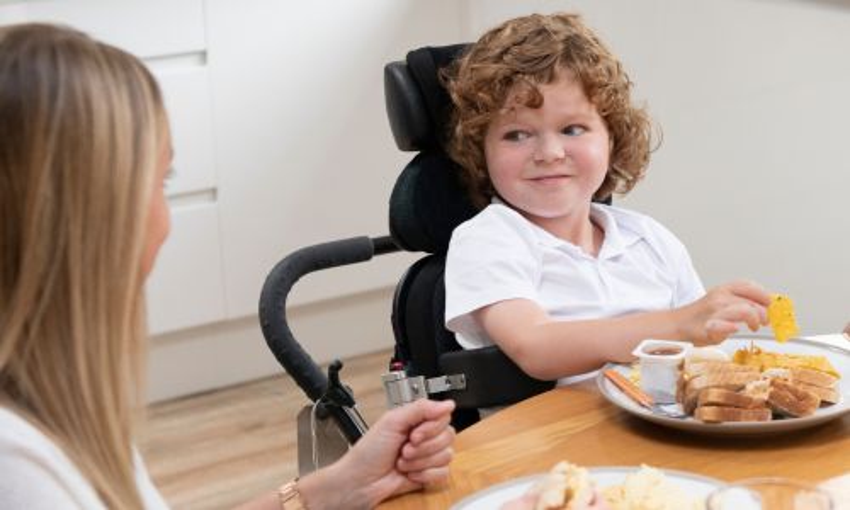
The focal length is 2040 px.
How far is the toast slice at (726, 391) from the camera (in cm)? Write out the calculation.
Edge pixels: (682, 387), (758, 378)
Physical size ≈ 6.7 cm
Size in pixels = √((758 - 682)² + (387 - 378)²) = 77 px
Depth = focal length · physical size / size in pixels = 2040 · 6.7 / 77 = 177.5 cm
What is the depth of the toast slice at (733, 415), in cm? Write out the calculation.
Edge pixels: (693, 413), (772, 416)
Physical size ≈ 6.7 cm
Size in pixels = √((772 - 693)² + (416 - 413)²) = 79 px
Depth = focal length · physical size / size in pixels = 2040 · 6.7 / 79 = 173.0 cm
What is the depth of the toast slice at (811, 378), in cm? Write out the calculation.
Edge pixels: (790, 371), (837, 380)
Physical size ≈ 4.2 cm
Size in pixels = √((837 - 790)² + (380 - 371)²) = 48 px
Depth = focal length · physical size / size in pixels = 2040 · 4.2 / 48 = 178.5 cm
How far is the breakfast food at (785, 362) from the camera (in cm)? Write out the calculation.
Edge pixels: (733, 355), (837, 372)
Physical size ≈ 9.5 cm
Size in pixels = √((837 - 733)² + (372 - 355)²) = 105 px
Depth = focal length · physical size / size in pixels = 2040 · 9.5 / 105 = 184.6 cm
